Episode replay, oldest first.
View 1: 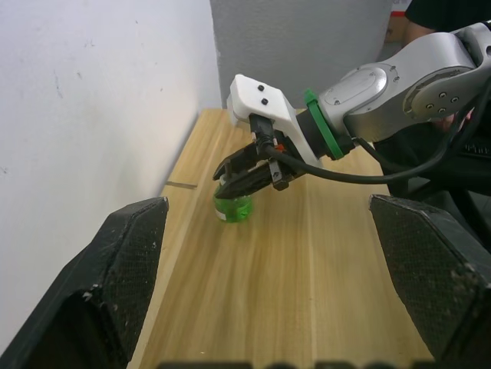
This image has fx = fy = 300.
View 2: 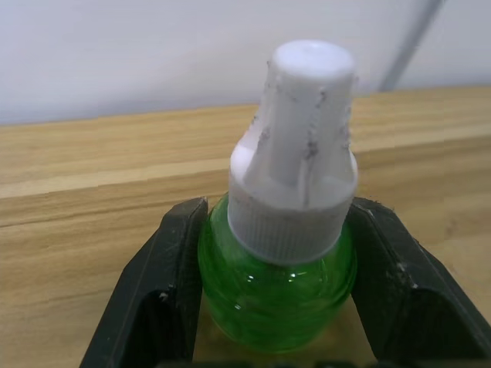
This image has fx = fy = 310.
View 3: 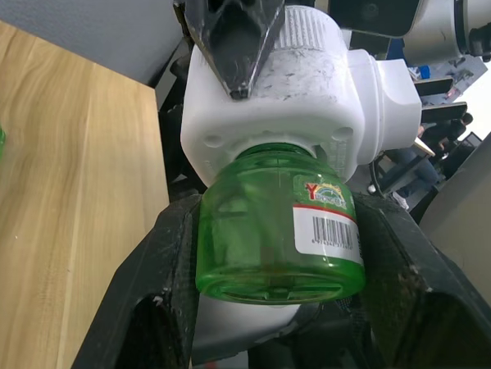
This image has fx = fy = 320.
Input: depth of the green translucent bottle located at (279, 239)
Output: Approximately 6.5 cm.
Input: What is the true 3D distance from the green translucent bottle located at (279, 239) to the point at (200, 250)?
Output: Roughly 2.0 cm.
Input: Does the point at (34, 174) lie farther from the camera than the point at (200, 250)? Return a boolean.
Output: true
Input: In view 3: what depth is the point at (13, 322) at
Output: The point at (13, 322) sits about 20.3 cm away.
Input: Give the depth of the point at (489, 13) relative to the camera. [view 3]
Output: About 23.0 cm.
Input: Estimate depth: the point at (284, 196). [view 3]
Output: Depth: 7.1 cm.
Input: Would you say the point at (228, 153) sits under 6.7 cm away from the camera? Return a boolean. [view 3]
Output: false
